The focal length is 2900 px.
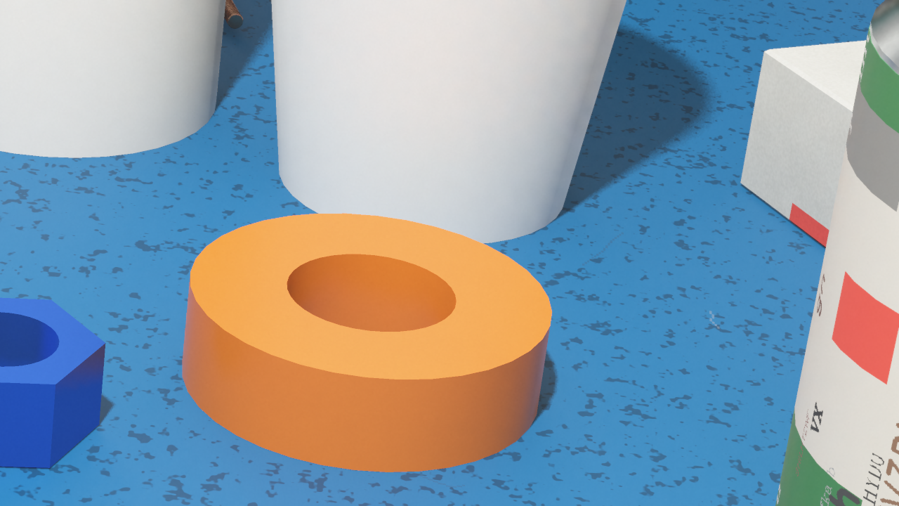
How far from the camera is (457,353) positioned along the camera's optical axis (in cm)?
52.6

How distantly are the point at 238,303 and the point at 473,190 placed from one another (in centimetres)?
8.7

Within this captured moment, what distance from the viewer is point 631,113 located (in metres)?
0.69

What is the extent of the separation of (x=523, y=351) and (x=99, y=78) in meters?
0.14

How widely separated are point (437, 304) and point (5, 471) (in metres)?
0.09

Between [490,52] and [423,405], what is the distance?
0.10 meters

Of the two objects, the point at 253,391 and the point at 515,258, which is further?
the point at 515,258

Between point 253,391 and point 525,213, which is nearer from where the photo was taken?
point 253,391

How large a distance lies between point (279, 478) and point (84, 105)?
0.453 ft

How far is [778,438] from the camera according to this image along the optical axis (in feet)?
1.81

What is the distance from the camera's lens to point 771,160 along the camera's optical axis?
25.46 inches

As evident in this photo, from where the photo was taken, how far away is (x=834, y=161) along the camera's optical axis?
62.6cm

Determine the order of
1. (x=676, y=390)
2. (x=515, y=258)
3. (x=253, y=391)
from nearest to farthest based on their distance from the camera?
(x=253, y=391), (x=676, y=390), (x=515, y=258)

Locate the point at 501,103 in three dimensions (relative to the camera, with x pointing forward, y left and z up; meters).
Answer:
(0.595, -0.011, 0.031)

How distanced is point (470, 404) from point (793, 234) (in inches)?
5.49

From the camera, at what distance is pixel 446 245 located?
0.57 metres

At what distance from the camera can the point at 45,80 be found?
2.033 ft

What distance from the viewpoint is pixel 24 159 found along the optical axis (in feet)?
2.05

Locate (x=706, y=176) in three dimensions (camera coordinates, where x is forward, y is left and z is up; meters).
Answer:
(0.661, -0.059, 0.017)

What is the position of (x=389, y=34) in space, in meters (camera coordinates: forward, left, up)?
(0.586, 0.012, 0.044)

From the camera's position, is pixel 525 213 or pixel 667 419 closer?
pixel 667 419

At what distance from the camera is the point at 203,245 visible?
59.7cm

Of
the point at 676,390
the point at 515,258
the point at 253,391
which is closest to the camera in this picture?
the point at 253,391
